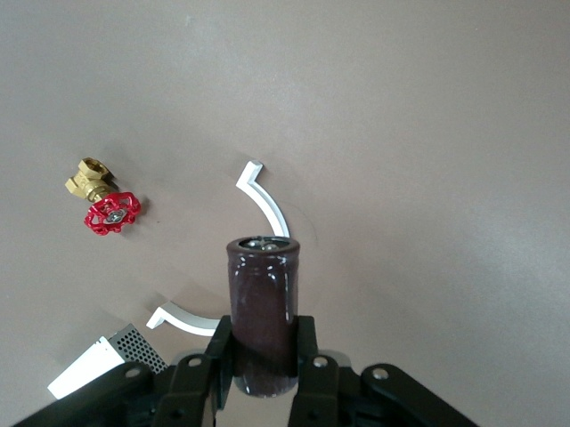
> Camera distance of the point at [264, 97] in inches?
12.4 in
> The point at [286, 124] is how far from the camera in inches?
12.4 in
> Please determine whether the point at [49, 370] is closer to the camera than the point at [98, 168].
No
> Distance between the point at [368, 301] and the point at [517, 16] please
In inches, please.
10.6 in
